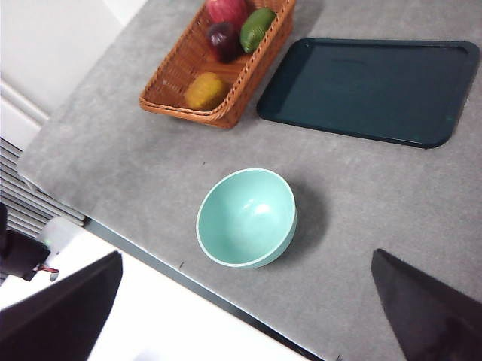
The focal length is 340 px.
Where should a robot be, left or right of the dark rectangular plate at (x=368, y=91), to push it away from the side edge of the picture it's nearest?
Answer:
Right.
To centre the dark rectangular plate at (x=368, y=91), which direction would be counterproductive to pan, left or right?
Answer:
Left.
